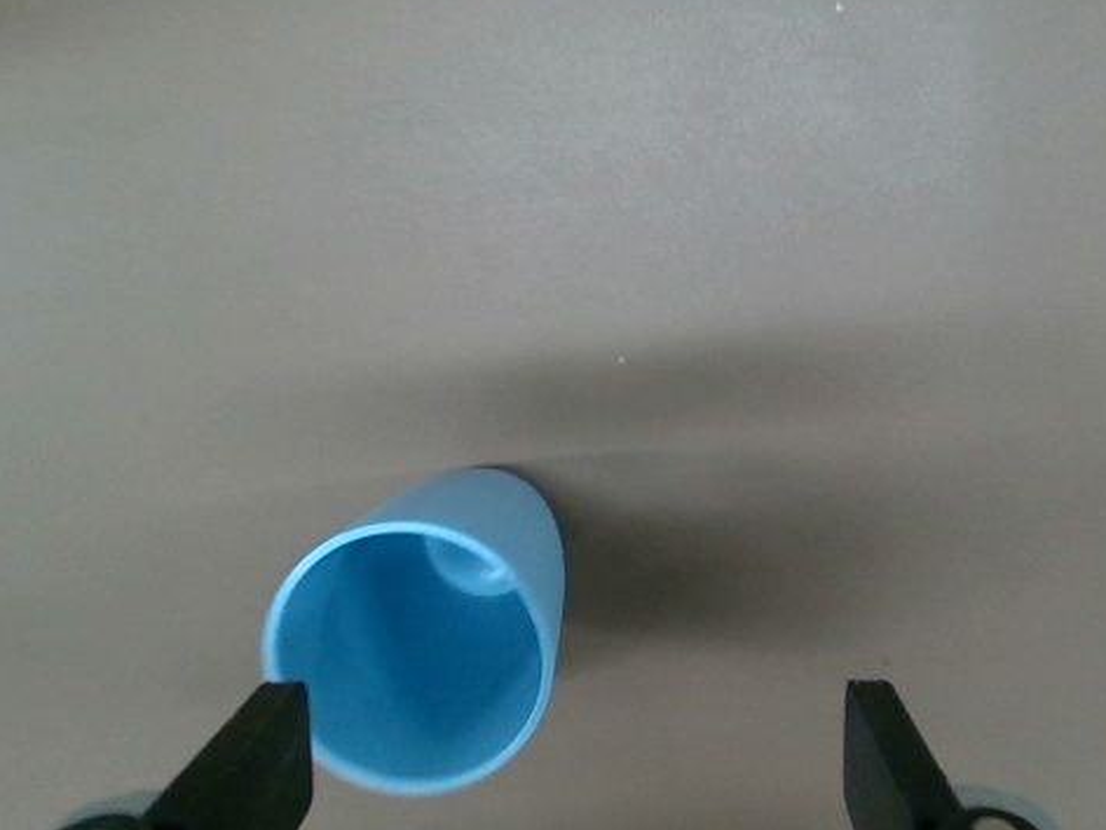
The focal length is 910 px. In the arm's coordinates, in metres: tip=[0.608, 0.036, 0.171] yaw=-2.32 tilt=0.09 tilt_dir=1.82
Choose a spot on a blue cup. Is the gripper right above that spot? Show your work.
Blue cup: at (420, 622)
Where the gripper would land: (633, 446)
Error right in the image ~ -0.077 m
Error up in the image ~ -0.059 m
Image right, in the arm's axes = (cos(yaw), sin(yaw)) = (cos(-2.32), sin(-2.32)) = (-0.681, -0.732)
Image up, in the arm's axes = (-sin(yaw), cos(yaw)) = (0.732, -0.681)
Move = error right * image right + error up * image up = -0.077 * (-0.681, -0.732) + (-0.059) * (0.732, -0.681) = (0.009, 0.097) m
Target = tip + move = (0.608, 0.036) + (0.009, 0.097) = (0.617, 0.133) m
Distance to move = sqrt(0.009**2 + 0.097**2) = 0.097 m
Lined up (within 0.02 m)? 0.097 >= 0.02, so no
